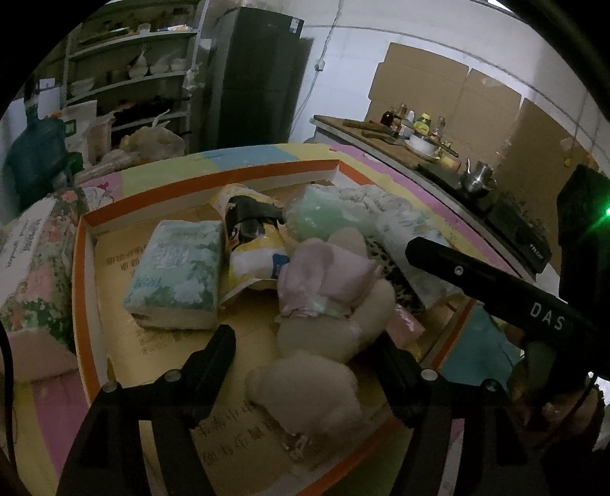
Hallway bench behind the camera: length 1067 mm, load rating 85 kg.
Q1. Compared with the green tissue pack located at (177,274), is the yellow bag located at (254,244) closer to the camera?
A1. no

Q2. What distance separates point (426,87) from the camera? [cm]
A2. 90 cm

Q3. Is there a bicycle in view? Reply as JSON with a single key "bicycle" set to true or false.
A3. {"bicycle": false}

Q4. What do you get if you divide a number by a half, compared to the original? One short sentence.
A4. Dividing a number by a half gives double the original.

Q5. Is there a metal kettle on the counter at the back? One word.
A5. Yes

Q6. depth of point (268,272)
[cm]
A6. 13 cm

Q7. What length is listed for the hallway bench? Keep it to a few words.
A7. 1067 mm

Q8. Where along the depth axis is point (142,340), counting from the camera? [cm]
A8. 11 cm

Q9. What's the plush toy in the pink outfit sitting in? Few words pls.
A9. a shallow cardboard box

